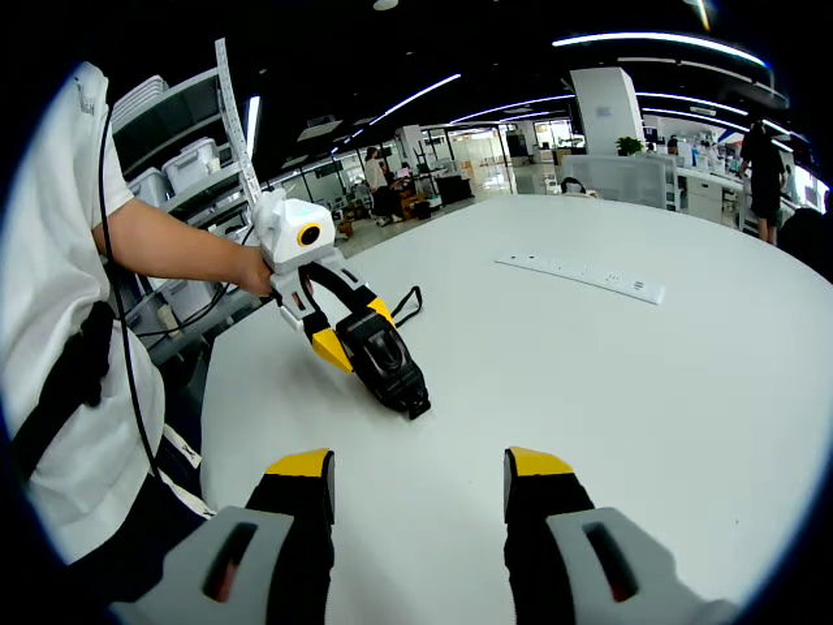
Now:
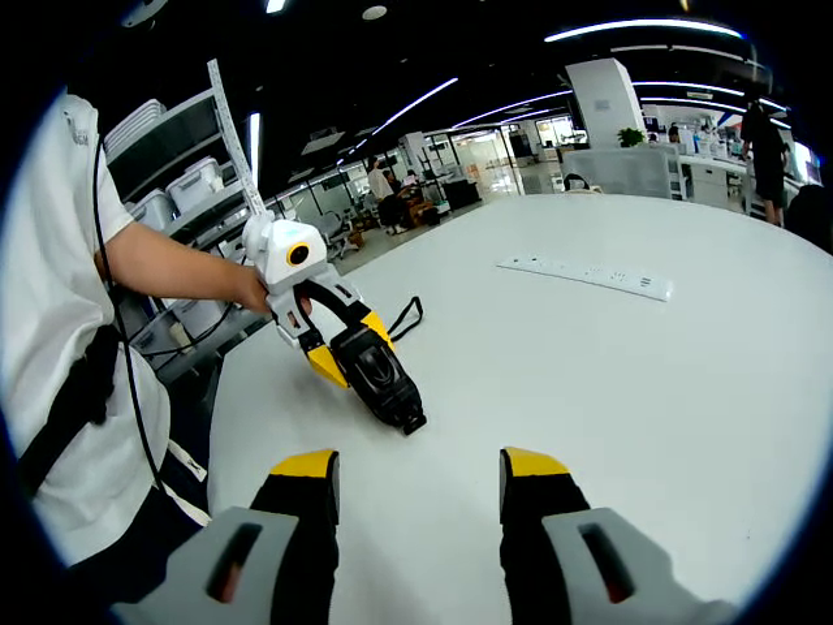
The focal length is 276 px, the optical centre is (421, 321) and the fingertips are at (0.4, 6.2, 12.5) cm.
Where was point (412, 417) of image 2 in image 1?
[417, 402]
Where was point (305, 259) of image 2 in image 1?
[315, 240]
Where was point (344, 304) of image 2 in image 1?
[350, 288]
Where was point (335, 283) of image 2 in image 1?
[341, 267]
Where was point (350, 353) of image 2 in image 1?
[359, 336]
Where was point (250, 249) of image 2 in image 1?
[260, 226]
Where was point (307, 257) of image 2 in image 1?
[318, 238]
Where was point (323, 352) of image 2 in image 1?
[329, 334]
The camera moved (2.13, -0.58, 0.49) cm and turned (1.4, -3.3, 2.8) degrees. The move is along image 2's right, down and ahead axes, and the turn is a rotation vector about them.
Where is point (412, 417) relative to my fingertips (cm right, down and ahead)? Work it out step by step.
Match in image 1: (417, 402)
Lens distortion: small
With the camera's turn undone = (417, 402) rotated by (-1.4, 3.3, -2.8) degrees = (437, 409)
Parallax in x = 437 - 412 = 25 px
Pixels from centre = 437 - 421 = 16 px
Depth = (focal length · move right - pixels from centre · move ahead) / parallax = (276 · 2.13 - 16 · 0.49) / 25 = (587.88 - 7.84) / 25 = 580.04 / 25 = 23.2 cm
Right of the camera ≈ -0.8 cm
Down from the camera ≈ 8.4 cm
From the fingertips = (right, down, depth) - fingertips = (-0.8, 8.4, 23.2) - (0.4, 6.2, 12.5) = (-1.2, 2.2, 10.7) cm
Between the fingers? no
